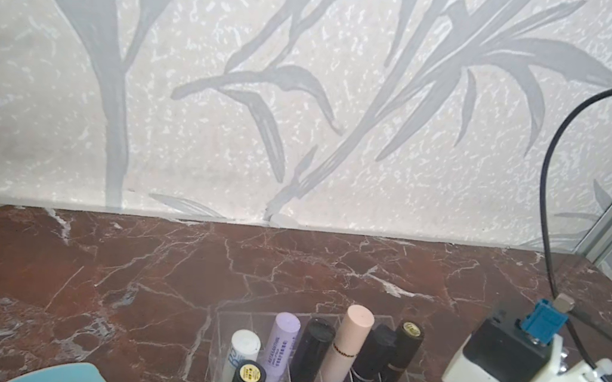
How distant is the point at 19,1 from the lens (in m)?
0.364

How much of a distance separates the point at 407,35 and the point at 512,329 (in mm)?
378

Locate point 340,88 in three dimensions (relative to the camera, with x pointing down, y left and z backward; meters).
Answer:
(-0.110, -0.036, -0.508)

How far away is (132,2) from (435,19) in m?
0.330

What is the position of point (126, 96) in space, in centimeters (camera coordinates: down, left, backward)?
(-9.4, 19.6, -43.1)

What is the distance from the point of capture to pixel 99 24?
394 millimetres

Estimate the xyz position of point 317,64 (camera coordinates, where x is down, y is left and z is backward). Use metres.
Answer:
(-0.131, -0.009, -0.485)

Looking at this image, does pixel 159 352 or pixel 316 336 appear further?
pixel 159 352

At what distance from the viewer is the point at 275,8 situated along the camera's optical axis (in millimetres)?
442

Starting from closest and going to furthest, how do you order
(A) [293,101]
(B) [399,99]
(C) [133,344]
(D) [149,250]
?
(C) [133,344] < (D) [149,250] < (A) [293,101] < (B) [399,99]

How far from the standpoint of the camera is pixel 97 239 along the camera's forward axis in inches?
15.59

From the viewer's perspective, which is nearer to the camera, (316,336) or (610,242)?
(316,336)

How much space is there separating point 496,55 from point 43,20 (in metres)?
0.513

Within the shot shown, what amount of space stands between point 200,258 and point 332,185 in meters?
0.221

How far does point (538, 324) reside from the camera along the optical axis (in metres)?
0.200

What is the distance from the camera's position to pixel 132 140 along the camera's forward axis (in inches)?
17.80

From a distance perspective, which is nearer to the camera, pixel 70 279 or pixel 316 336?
pixel 316 336

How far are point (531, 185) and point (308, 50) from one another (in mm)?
436

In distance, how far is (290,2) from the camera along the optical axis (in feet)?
1.460

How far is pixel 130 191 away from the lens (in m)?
0.479

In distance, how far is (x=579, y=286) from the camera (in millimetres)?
643

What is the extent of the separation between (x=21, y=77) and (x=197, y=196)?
0.725 ft

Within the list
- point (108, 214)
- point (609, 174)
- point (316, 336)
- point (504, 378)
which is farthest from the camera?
point (609, 174)
